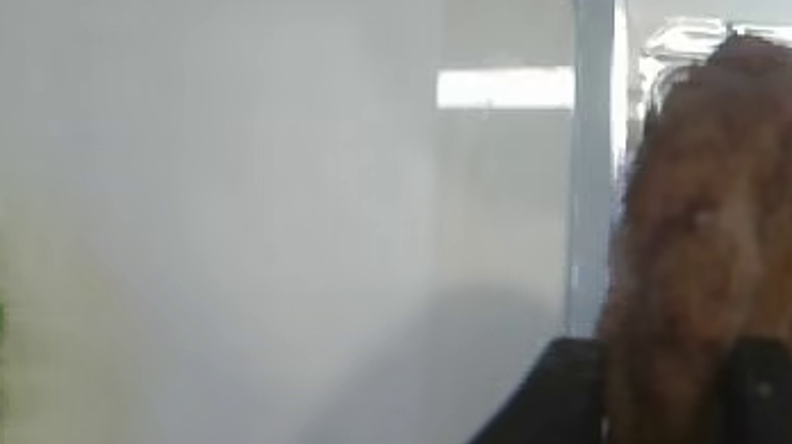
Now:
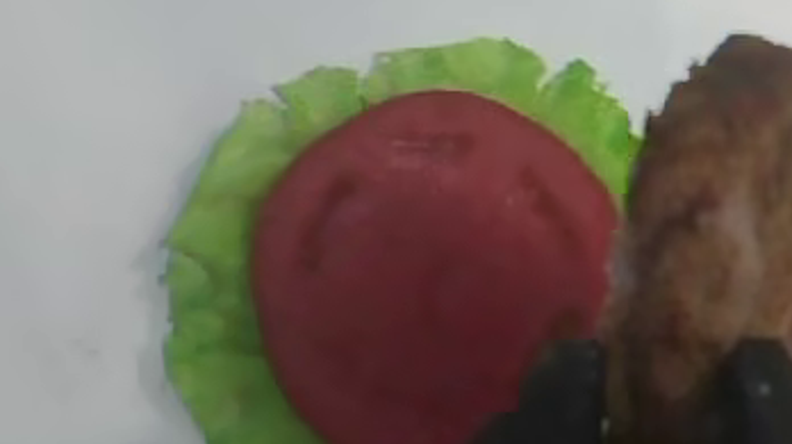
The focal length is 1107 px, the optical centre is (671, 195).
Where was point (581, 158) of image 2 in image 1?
out of view
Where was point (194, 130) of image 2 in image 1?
out of view
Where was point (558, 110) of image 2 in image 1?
out of view
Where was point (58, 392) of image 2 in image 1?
out of view
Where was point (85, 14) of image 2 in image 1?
out of view
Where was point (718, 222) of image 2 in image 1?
moved
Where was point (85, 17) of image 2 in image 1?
out of view
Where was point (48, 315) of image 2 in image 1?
out of view
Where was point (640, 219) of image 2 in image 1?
moved
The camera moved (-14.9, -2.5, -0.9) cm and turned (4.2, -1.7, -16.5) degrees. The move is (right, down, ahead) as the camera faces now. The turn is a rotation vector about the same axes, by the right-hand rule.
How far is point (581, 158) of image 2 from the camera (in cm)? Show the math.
In image 1: out of view, so can't triangulate
Depth by eye ≈ 24.8 cm
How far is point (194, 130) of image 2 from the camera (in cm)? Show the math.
In image 1: out of view, so can't triangulate
Depth by eye ≈ 26.3 cm
